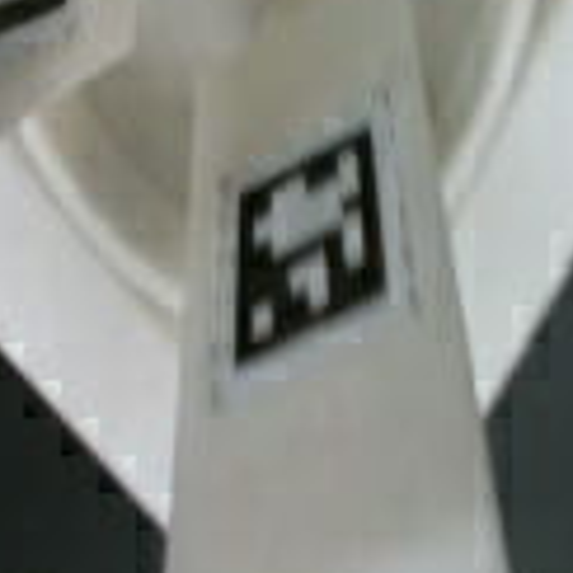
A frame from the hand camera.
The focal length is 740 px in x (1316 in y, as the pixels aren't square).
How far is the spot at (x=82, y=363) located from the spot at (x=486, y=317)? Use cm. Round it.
Straight line: 8 cm.
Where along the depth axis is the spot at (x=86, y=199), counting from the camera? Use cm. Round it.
It's roughly 14 cm from the lens.
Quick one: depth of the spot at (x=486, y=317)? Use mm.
It's roughly 141 mm from the lens.
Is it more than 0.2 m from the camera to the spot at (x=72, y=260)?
no
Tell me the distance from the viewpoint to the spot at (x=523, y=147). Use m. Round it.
It's roughly 0.13 m from the lens.
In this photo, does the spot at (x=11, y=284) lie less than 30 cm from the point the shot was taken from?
yes
